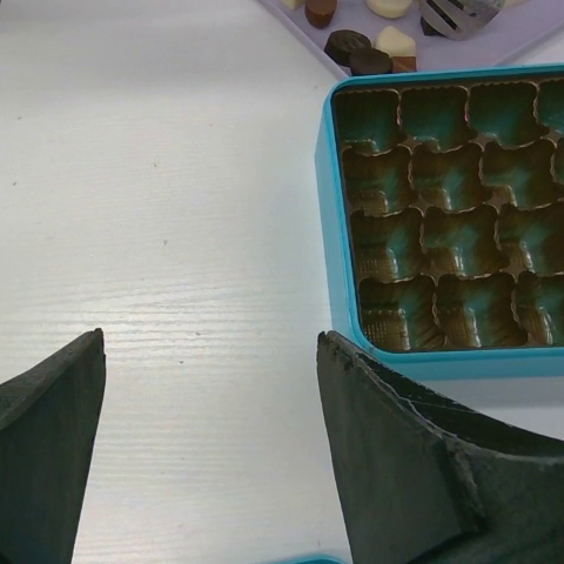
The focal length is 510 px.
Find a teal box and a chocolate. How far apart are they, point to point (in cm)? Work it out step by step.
Teal box: at (516, 269), depth ≈ 28.2 cm
Chocolate: at (347, 40), depth ≈ 38.6 cm
Gap in the image plane ≈ 19.0 cm
Depth gap = 38.6 − 28.2 = 10.4 cm
Distance = √(gap in the image plane² + depth gap²) = √(19.0² + 10.4²) = 21.7 cm
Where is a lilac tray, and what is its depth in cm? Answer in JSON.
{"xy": [482, 52], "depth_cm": 39.1}
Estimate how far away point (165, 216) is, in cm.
36.1
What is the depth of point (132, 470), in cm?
29.9
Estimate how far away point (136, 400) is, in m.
0.315
